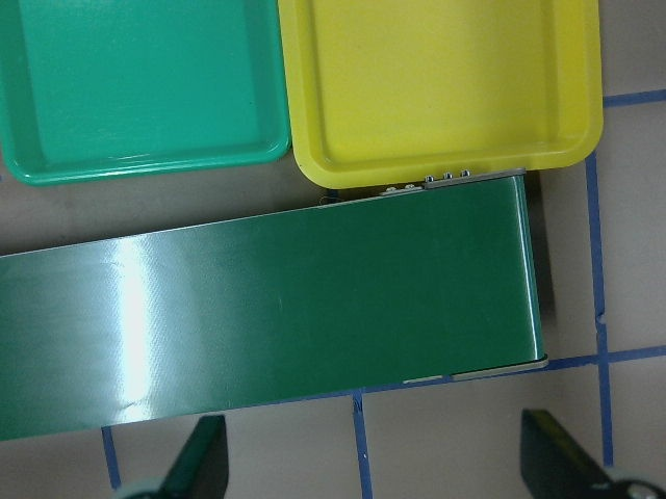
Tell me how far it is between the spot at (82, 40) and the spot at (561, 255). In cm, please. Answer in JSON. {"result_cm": 47.6}
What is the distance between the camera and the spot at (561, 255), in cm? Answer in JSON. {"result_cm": 45.2}
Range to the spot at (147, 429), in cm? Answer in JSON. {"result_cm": 46.9}
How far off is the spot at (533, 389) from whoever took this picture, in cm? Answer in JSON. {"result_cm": 46.7}
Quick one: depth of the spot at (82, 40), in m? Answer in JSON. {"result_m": 0.427}
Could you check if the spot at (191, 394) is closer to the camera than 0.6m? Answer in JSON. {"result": true}
